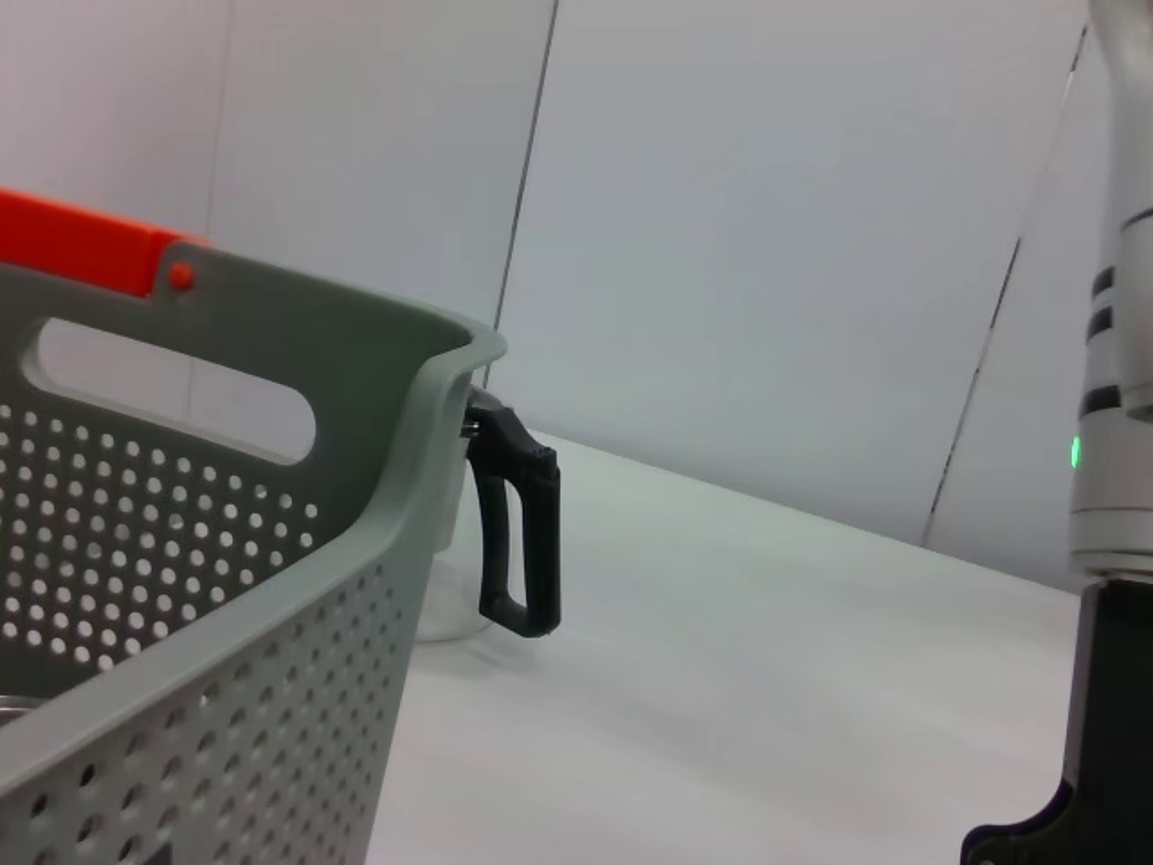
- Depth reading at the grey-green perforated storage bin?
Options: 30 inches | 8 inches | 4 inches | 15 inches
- 15 inches
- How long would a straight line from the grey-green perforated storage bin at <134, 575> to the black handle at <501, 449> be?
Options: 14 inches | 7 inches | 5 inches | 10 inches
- 7 inches
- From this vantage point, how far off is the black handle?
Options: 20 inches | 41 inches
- 20 inches
